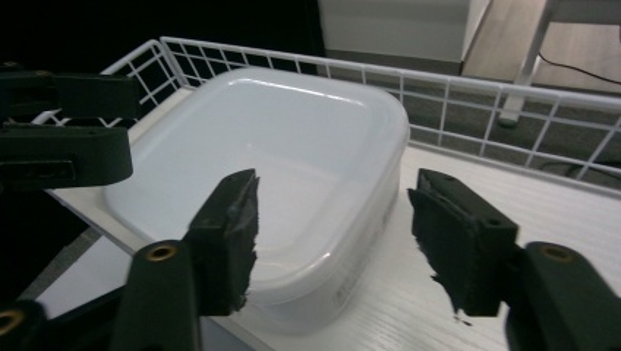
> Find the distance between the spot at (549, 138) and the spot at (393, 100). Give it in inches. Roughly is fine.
61 in
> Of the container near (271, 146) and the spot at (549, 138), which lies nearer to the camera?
The container near (271, 146)
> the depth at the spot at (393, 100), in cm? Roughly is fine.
15 cm
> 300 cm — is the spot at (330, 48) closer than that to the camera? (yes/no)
Yes
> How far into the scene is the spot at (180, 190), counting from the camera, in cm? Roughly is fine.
14 cm
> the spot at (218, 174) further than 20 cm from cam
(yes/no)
No
